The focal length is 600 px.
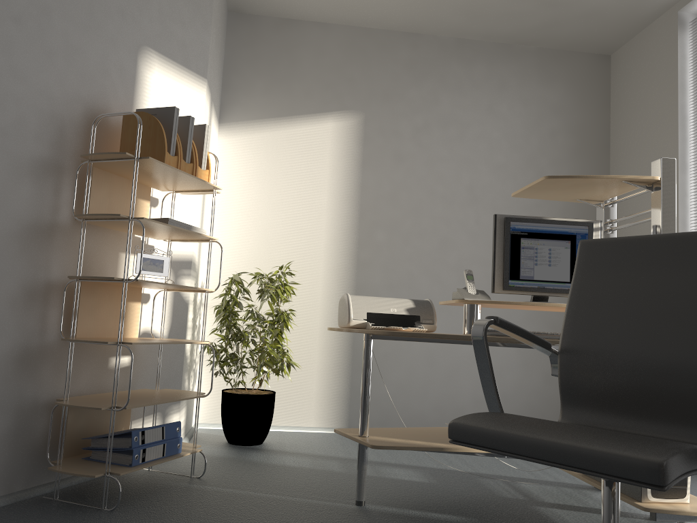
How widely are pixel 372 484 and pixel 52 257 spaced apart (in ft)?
5.78

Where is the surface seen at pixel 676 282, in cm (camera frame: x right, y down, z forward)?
(87, 6, 160)

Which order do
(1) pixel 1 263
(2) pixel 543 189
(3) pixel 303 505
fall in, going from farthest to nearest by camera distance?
(2) pixel 543 189 → (3) pixel 303 505 → (1) pixel 1 263

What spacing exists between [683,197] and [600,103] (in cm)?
121

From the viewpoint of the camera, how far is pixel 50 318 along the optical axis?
2500 millimetres

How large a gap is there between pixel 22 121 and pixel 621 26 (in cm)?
396

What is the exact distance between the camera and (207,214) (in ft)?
13.3

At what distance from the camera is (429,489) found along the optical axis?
111 inches

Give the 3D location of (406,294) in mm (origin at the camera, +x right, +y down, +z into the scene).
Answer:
(424, 240, 4395)

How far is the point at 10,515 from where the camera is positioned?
7.13 feet

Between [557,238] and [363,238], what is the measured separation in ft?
5.82

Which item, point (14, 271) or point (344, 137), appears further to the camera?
point (344, 137)

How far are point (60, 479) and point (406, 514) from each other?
146 centimetres

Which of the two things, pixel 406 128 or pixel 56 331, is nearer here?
pixel 56 331

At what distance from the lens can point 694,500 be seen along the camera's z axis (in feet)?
7.77

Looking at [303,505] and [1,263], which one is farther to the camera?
[303,505]

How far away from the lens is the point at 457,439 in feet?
4.59

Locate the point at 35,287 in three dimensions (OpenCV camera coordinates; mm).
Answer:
(-1260, 103, 2426)

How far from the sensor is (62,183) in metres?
2.55

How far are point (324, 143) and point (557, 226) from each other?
6.81 feet

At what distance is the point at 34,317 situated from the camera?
2.43 m

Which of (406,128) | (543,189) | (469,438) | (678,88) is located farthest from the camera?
(406,128)

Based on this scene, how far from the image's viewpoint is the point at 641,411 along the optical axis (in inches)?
62.2
